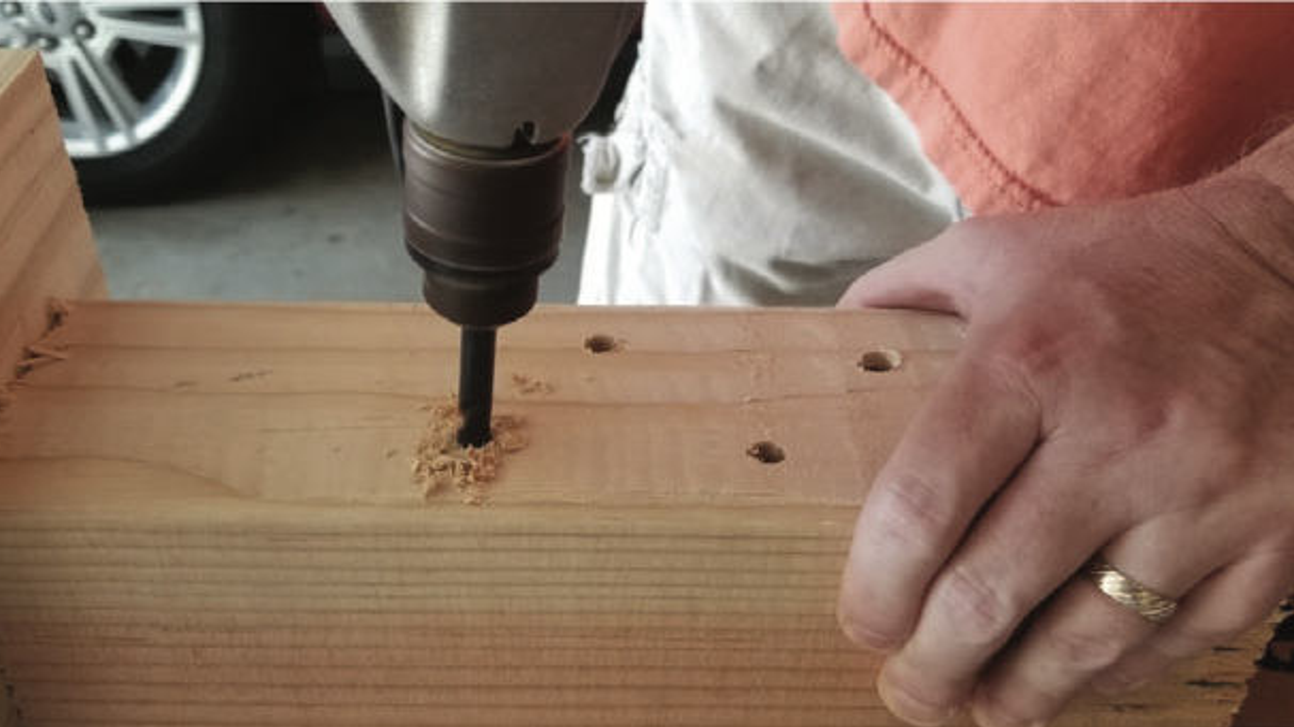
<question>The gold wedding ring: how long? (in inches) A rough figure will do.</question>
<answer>1 inch</answer>
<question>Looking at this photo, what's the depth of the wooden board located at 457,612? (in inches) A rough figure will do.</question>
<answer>19 inches</answer>
